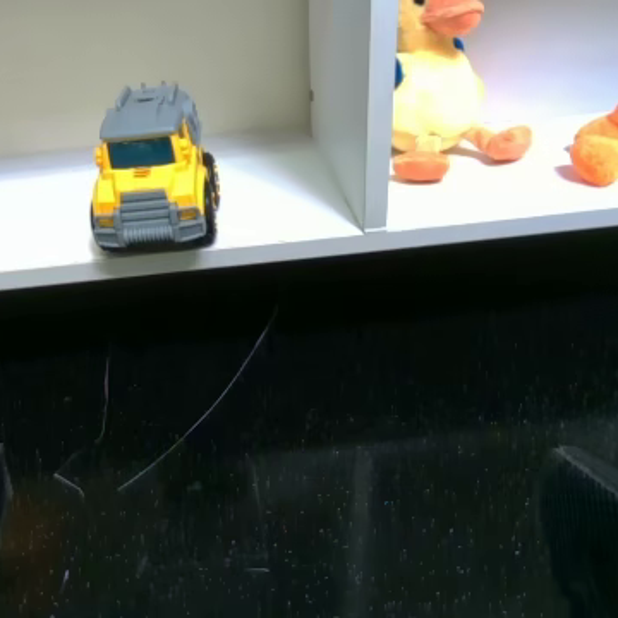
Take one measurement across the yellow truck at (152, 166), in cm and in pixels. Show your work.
Real size ≈ 8.0 cm
Endpoints: (148, 87), (157, 250)
Size in the image = √((157 - 148)² + (250 - 87)²) = 163 px
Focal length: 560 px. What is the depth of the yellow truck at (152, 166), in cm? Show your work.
Depth = focal length · real size / size in the image = 560 · 8.0 / 163 = 27.5 cm
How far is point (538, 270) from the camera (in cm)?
42.2
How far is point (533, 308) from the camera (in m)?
0.387
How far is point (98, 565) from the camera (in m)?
0.253
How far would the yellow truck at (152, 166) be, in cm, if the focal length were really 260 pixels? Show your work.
Depth = focal length · real size / size in the image = 260 · 8.0 / 163 = 12.8 cm
